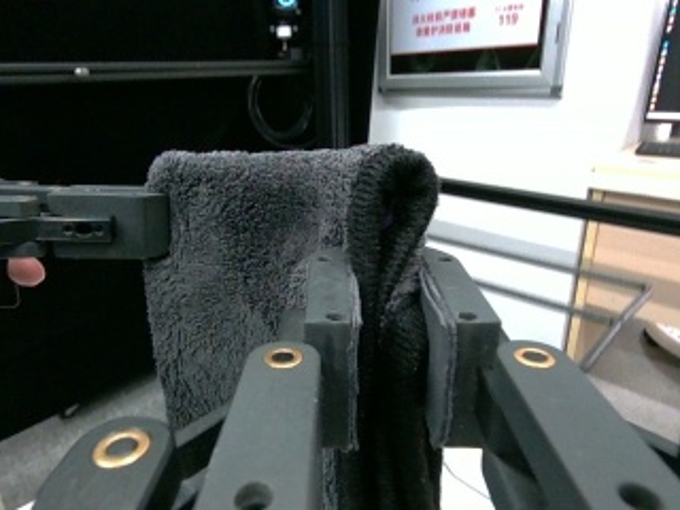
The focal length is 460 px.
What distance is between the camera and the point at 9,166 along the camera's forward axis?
3.452 ft

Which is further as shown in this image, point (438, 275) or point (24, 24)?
point (24, 24)

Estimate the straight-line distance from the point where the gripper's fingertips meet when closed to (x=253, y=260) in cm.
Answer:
5.3

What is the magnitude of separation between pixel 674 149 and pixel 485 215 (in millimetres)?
539

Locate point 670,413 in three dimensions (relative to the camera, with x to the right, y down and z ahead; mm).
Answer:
(986, 473, 1370)

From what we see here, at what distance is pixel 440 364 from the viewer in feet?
0.273

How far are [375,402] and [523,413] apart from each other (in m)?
0.036

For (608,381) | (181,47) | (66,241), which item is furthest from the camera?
(608,381)

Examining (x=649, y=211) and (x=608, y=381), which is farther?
(x=608, y=381)

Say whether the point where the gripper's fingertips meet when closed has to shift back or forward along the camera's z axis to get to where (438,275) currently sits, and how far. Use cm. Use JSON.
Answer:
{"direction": "back", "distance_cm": 1.8}

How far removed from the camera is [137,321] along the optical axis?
144.7 centimetres

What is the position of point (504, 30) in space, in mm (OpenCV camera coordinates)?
(460, -627, 1285)

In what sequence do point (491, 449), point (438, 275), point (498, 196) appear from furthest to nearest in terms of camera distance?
point (498, 196)
point (438, 275)
point (491, 449)

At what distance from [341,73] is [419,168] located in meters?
1.451

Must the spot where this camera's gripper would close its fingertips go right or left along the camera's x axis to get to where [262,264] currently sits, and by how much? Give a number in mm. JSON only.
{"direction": "left", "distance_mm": 33}

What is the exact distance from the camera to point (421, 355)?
0.296 feet

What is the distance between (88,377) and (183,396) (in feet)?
4.713

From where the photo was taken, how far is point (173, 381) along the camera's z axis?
0.579 feet

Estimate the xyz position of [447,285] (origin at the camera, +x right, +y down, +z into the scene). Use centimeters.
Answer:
(2.1, 0.6, 9.0)

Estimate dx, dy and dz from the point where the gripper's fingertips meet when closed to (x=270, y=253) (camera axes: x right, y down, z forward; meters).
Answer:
(-0.030, -0.007, 0.032)

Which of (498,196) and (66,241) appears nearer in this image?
(66,241)

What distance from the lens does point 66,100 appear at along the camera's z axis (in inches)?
42.91

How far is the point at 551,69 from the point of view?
121.9cm

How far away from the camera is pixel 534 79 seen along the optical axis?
1258 mm

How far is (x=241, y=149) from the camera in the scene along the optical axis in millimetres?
1491

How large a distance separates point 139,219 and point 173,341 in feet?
0.156

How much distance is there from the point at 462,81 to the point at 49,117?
3.674 feet
